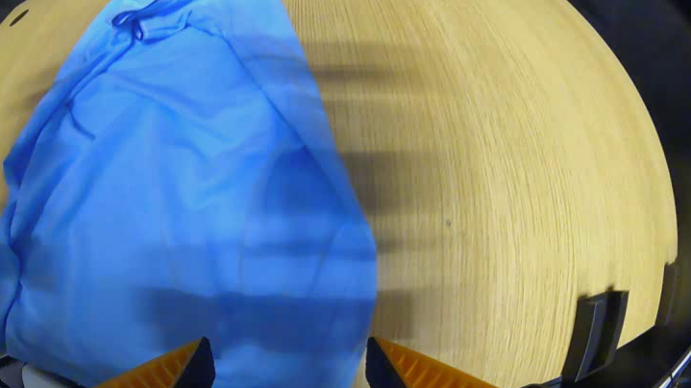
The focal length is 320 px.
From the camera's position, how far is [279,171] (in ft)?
0.531

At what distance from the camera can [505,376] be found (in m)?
0.145

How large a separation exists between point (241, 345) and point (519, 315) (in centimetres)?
16.5

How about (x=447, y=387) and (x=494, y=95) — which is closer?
(x=447, y=387)

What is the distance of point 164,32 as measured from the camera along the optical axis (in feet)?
0.601

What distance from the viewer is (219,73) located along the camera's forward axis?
178mm

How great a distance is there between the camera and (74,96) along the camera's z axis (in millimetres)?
156

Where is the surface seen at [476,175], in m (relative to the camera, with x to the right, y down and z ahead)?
(0.081, -0.014, 0.178)

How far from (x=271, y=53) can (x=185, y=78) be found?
0.063 meters

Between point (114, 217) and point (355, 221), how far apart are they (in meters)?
0.141

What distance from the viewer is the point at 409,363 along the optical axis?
0.112 meters

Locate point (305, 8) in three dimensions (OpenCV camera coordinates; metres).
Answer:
(-0.025, -0.183, 0.219)

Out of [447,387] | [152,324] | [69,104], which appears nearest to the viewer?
[447,387]

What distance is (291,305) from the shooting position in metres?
0.144

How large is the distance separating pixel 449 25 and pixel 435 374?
0.284 meters

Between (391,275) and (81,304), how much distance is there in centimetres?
19.0

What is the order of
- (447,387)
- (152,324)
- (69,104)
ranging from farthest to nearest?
(69,104) → (152,324) → (447,387)

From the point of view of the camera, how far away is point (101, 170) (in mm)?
149

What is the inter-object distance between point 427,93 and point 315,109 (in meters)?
0.078

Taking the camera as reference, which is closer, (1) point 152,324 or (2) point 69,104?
(1) point 152,324

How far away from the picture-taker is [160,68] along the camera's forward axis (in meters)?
0.174

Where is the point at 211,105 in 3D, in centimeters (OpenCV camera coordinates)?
(-7.9, -6.4, 16.9)

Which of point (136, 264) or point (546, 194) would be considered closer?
point (136, 264)
